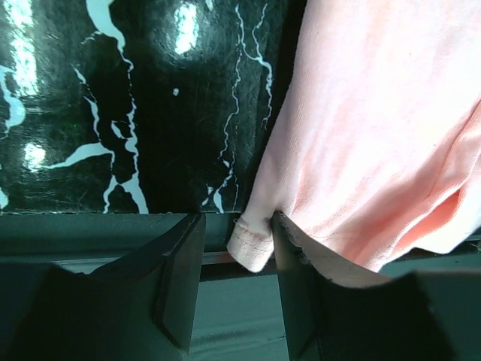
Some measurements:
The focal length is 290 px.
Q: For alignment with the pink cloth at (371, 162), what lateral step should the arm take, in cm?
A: Right 6.6 centimetres.
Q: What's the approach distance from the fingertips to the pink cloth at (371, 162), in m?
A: About 0.020 metres.
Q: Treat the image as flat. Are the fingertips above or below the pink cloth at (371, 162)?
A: Below.
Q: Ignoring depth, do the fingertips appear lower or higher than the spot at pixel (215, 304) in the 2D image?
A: Higher.
